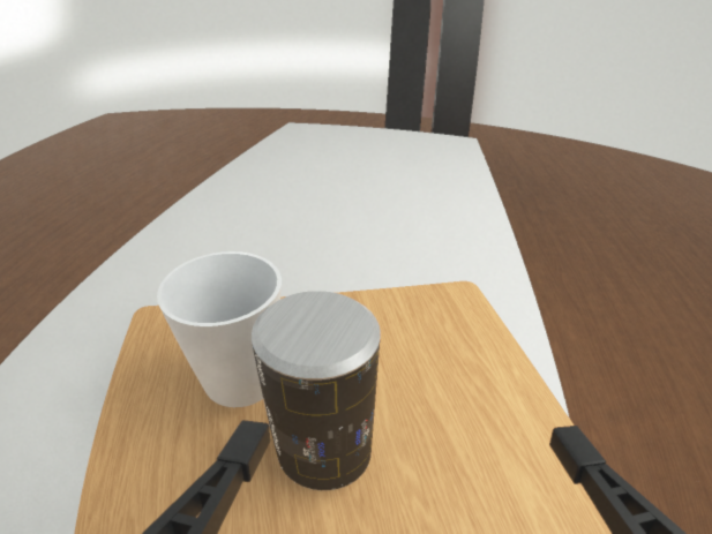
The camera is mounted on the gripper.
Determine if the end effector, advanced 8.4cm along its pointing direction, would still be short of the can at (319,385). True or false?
false

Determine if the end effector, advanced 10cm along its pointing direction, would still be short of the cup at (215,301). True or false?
true

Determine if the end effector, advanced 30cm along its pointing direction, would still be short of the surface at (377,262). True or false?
true

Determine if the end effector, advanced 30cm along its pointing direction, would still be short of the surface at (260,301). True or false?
false

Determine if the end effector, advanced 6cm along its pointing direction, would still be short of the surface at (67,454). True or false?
true

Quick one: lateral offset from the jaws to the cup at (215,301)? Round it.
6in left

